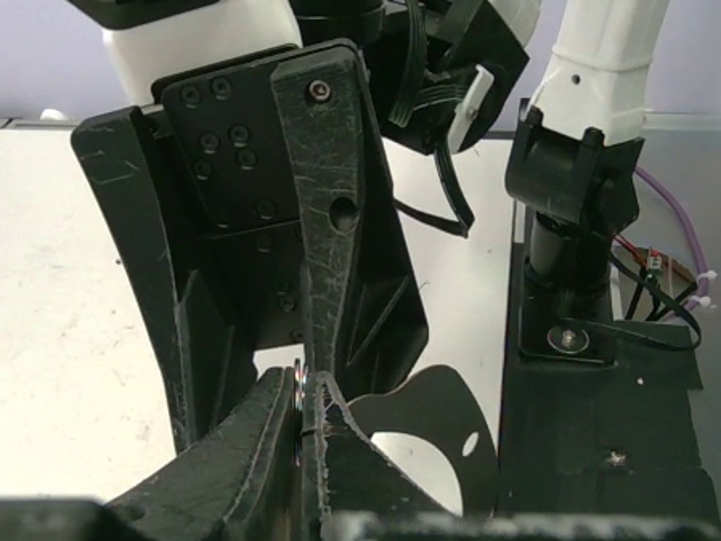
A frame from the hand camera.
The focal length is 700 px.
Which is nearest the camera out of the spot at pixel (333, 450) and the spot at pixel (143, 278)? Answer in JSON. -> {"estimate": "spot at pixel (333, 450)"}
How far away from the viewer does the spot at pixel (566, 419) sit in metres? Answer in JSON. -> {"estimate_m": 0.485}
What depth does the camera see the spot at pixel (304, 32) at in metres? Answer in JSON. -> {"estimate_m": 0.255}
